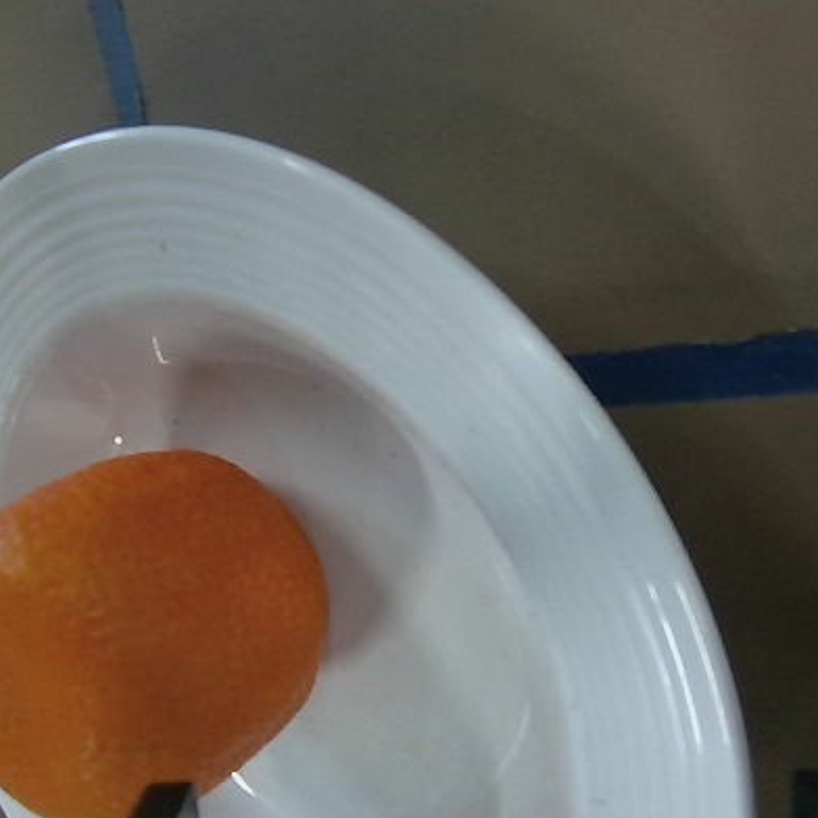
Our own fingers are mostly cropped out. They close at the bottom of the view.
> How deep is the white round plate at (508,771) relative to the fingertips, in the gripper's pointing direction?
Ignoring sideways offset, the white round plate at (508,771) is ahead of the fingertips along the gripper's pointing direction by 3.3 centimeters.
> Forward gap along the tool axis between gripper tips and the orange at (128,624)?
Measured along the approach axis, the fingertips are short of the orange at (128,624) by 0.9 centimeters.
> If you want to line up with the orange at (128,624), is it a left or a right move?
To reach the orange at (128,624), the hand has to go left.
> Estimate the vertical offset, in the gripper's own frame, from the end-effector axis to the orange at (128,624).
The up/down move of the end effector in its own frame that lines it up with the orange at (128,624) is 2.8 centimeters up.
